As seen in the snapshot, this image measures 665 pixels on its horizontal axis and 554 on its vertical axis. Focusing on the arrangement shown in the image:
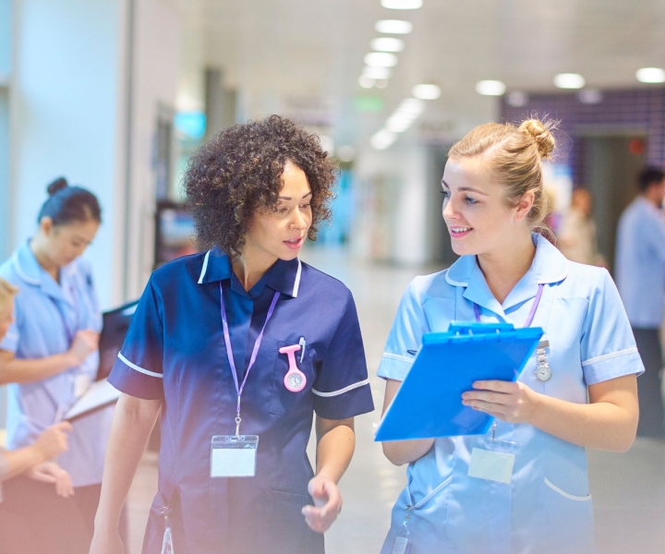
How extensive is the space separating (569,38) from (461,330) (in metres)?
8.40

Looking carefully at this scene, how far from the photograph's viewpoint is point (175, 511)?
179 centimetres

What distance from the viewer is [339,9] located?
7.86 m

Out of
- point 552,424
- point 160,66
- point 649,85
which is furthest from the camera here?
point 649,85

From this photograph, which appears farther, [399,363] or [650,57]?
[650,57]

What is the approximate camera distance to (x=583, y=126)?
13641 millimetres

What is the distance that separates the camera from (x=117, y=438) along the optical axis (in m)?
1.86

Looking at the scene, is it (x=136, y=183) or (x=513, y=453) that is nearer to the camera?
(x=513, y=453)

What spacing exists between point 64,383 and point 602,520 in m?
2.23

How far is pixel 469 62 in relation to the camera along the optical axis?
35.6 ft

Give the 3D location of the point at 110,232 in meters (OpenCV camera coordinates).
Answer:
(-1.52, -0.31, 5.50)

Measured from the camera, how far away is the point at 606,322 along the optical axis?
176cm

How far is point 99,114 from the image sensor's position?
17.9ft

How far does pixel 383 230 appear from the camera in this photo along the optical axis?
85.9ft

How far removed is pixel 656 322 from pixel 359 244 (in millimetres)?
23451

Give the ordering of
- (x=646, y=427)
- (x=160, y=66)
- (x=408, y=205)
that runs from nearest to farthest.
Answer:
(x=646, y=427) < (x=160, y=66) < (x=408, y=205)

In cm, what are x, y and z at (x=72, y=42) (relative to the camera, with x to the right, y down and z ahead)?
(-173, -156, 537)

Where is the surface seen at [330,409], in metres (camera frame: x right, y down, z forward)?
(-0.01, 0.30, 1.82)

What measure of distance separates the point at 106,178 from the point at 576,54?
6872mm

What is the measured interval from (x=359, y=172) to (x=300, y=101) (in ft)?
48.2

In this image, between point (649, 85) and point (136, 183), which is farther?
point (649, 85)

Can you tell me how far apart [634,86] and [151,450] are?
35.2 feet

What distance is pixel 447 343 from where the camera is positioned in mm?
1427
